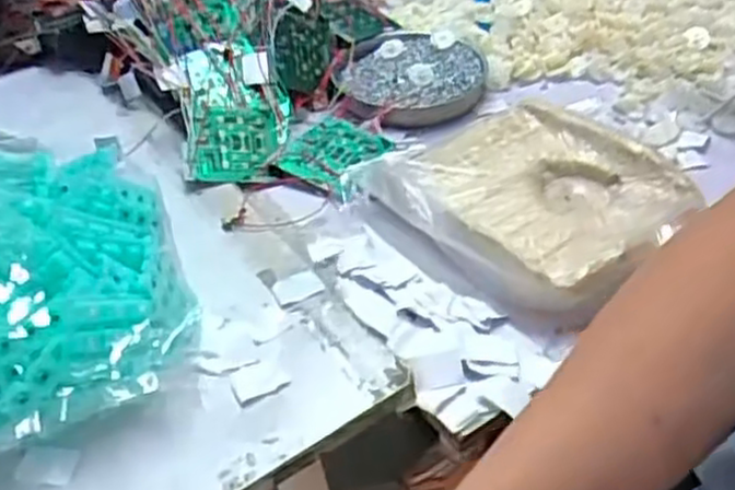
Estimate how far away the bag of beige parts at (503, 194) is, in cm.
55.7
